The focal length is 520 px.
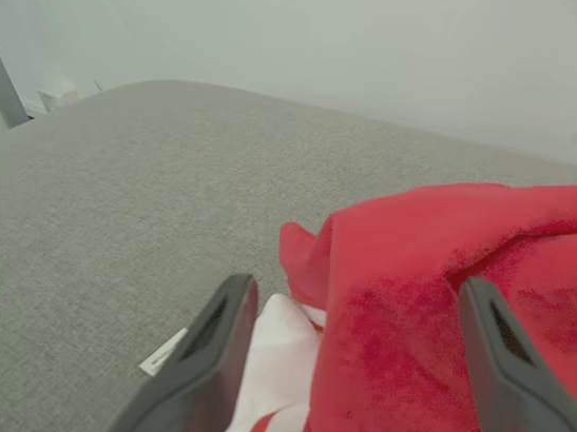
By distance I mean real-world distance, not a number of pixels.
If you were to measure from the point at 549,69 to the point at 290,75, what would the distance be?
0.344 meters

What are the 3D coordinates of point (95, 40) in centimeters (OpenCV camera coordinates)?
(-33.9, -31.0, 97.0)

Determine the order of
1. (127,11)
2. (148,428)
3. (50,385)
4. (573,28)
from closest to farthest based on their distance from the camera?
(148,428) → (50,385) → (573,28) → (127,11)

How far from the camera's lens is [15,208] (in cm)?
34.8

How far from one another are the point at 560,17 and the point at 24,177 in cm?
46.4

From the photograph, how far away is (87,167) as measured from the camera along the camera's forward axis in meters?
0.380

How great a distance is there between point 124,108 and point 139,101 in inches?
0.63

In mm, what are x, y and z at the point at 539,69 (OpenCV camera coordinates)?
(247, -146, 489)

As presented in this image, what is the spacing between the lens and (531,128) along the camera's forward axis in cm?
52.7

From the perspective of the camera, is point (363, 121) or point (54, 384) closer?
point (54, 384)

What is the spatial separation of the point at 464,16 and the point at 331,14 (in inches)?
6.63

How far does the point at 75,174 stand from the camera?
0.374 meters

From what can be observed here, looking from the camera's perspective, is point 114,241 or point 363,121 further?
point 363,121

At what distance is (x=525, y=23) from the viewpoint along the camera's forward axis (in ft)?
1.563

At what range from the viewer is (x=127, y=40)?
0.911 meters

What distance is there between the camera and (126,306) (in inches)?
10.15

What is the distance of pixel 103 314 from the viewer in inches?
10.08

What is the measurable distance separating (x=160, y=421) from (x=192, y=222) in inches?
9.14

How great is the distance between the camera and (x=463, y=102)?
0.564m

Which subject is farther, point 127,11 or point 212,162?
point 127,11

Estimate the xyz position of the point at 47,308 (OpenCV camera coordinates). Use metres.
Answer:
(-0.115, 0.045, 0.268)

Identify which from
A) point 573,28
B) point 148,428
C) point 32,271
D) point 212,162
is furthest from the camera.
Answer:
point 573,28

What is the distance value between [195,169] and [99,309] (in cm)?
12.7
